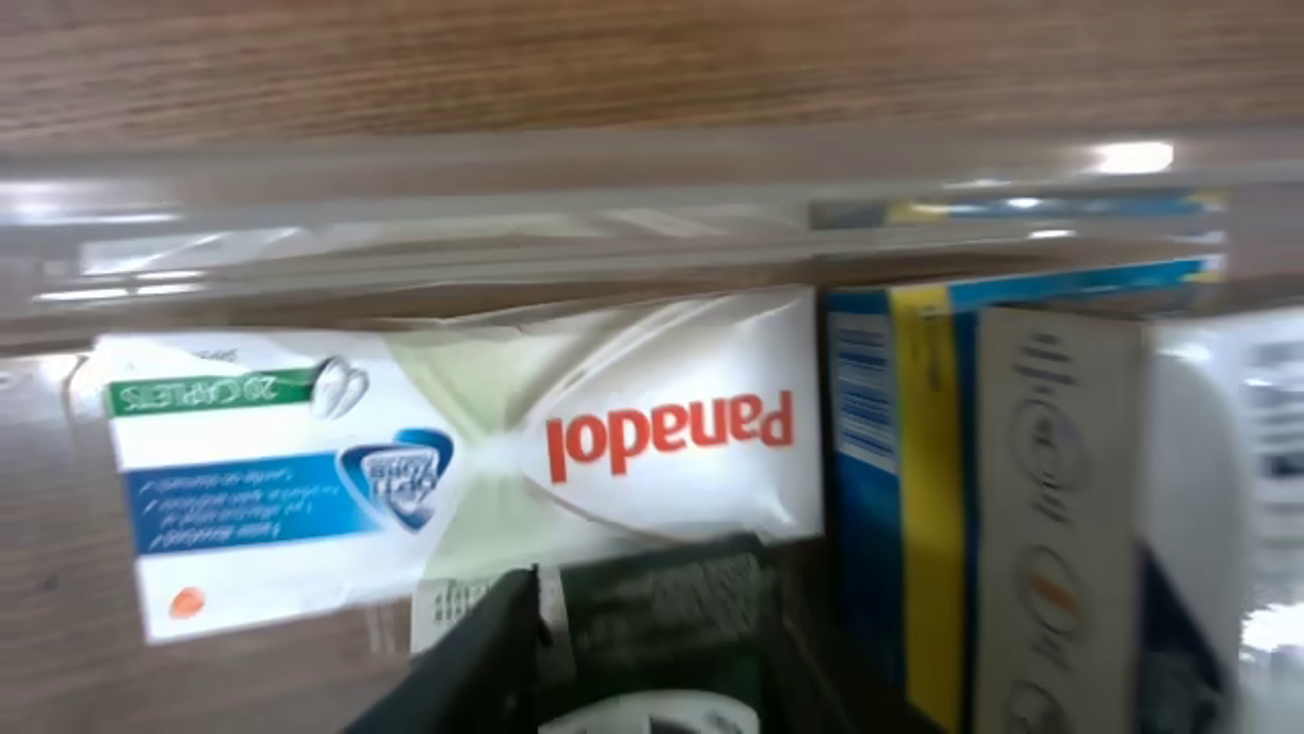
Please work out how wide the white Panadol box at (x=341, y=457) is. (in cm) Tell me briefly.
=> Roughly 5.0 centimetres.
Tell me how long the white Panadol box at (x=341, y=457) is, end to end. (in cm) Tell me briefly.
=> Estimated 13.3 centimetres.
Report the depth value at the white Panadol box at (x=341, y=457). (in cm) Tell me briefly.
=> 12.4 centimetres from the camera.
